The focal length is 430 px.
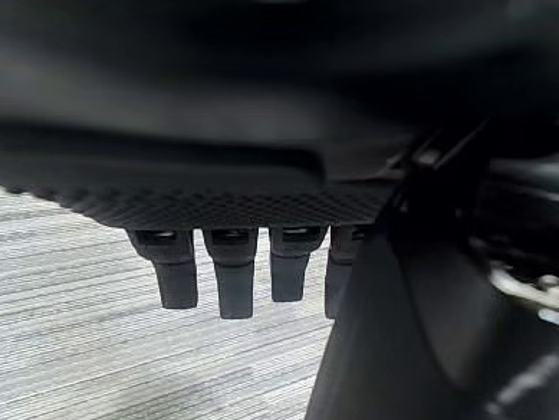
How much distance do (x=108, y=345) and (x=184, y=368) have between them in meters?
0.10

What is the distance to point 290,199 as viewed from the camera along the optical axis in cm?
7.8

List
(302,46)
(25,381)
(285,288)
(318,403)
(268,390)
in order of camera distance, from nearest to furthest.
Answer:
(302,46) < (318,403) < (285,288) < (25,381) < (268,390)

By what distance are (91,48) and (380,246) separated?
0.148ft

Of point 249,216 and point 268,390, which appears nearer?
point 249,216

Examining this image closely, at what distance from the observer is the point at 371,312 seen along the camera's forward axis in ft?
0.21

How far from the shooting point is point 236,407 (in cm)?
51.7

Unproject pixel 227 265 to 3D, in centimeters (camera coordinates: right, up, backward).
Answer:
(-1.7, -1.9, -14.3)

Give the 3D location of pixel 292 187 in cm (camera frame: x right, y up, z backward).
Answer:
(0.2, 0.3, -7.4)

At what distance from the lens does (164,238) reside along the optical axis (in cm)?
12.3

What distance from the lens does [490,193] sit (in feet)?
0.20

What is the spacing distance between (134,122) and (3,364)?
515mm

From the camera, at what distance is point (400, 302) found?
0.197 feet

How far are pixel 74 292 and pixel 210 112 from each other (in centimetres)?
52.5

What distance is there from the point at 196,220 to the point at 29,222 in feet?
1.73

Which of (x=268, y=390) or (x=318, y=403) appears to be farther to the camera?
(x=268, y=390)

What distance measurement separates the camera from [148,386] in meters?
0.49

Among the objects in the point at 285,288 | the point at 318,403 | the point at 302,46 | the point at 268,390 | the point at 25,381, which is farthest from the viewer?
the point at 268,390

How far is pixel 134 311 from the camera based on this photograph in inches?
20.71

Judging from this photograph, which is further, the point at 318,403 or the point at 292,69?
the point at 318,403

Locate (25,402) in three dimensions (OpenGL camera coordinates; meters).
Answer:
(-0.275, -0.206, -0.440)

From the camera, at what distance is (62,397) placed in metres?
0.46

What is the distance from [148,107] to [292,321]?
57.5cm
